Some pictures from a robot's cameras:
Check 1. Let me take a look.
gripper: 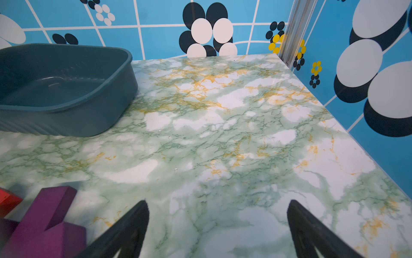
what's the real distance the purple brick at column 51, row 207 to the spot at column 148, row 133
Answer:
~120 mm
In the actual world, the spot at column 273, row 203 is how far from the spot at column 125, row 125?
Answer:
~238 mm
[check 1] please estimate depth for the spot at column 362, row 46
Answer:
~268 mm
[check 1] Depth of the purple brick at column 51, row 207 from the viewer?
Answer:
~145 mm
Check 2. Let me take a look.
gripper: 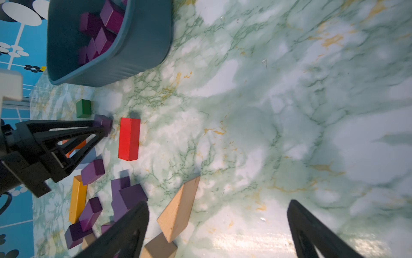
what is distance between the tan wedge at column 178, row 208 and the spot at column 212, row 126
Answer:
~87 mm
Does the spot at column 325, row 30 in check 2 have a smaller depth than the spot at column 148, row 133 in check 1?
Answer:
yes
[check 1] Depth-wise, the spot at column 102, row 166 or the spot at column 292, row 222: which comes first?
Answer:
the spot at column 292, row 222
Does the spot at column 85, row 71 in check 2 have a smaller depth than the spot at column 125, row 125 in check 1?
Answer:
yes
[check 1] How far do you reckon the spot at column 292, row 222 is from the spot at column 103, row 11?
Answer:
~478 mm
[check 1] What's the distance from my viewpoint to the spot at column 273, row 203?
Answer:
~167 mm
